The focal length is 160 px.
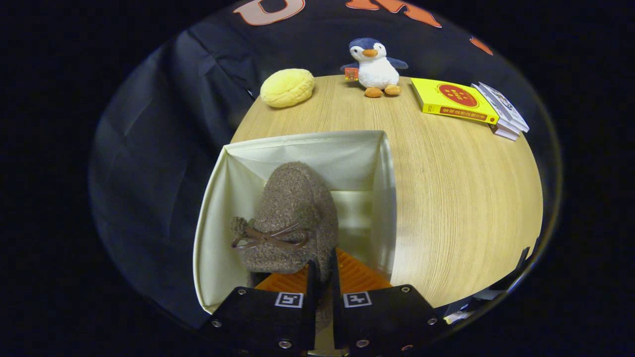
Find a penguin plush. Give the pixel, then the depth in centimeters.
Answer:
(374,67), 31.5 centimeters

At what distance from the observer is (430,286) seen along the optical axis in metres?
0.197

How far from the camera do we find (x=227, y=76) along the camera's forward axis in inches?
22.00

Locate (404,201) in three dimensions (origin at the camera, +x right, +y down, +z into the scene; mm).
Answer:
(154, 35, 277)

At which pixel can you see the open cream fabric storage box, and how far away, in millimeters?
[218, 208], 203 millimeters

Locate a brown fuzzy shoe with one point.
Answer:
(292, 218)

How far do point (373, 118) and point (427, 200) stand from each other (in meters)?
0.259

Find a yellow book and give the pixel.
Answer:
(454,100)

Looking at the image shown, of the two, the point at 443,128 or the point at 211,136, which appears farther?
the point at 211,136

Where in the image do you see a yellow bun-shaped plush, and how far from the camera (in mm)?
(286, 88), 369 mm

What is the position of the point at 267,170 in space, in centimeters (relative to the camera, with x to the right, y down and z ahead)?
(-9.0, -2.7, 25.9)

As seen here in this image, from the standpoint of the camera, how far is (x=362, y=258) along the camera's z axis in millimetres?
243

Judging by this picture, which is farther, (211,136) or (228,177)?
(211,136)

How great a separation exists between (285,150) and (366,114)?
28.5 cm

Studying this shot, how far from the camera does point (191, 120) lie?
546mm

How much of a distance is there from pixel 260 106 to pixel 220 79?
0.435 m

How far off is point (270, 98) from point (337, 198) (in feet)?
1.219

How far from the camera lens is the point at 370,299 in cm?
6.2

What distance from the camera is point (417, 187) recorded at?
0.916 ft

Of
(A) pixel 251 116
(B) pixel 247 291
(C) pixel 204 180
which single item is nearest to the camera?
(B) pixel 247 291

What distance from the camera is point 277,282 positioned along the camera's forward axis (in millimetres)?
85

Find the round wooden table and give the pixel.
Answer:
[456, 198]

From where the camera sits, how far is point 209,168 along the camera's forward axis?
2.249ft
